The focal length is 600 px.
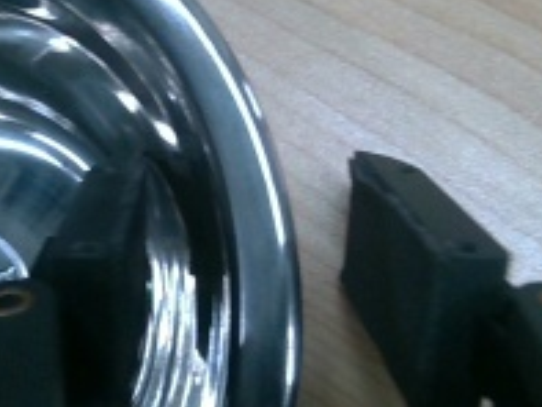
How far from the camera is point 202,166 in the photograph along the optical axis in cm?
7.9

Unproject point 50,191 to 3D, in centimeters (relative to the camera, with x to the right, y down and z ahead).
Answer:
(-4.1, -0.2, 10.6)

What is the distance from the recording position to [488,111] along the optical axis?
0.395 feet

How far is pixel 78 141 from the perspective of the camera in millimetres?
104

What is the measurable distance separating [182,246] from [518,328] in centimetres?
4.7

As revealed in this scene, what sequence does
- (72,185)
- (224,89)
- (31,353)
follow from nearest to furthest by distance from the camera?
(31,353) < (224,89) < (72,185)

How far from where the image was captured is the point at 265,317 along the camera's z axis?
0.249 ft

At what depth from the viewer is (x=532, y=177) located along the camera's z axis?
117mm

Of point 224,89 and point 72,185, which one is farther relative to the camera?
point 72,185

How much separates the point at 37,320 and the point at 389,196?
4.8cm

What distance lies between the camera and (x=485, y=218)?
0.116 m

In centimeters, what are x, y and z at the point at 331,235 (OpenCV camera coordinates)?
(1.1, 0.6, 11.8)

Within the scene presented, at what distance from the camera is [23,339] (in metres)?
0.060

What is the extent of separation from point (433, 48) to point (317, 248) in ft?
0.154

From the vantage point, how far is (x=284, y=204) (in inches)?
3.05

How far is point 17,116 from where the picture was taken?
0.106 metres

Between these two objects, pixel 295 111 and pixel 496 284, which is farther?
pixel 295 111

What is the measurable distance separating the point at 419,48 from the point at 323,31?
0.020 metres

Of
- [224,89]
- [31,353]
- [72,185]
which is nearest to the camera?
[31,353]

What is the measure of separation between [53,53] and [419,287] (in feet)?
0.218

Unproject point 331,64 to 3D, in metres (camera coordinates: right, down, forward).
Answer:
(0.012, -0.029, 0.125)

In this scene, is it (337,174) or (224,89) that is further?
(337,174)
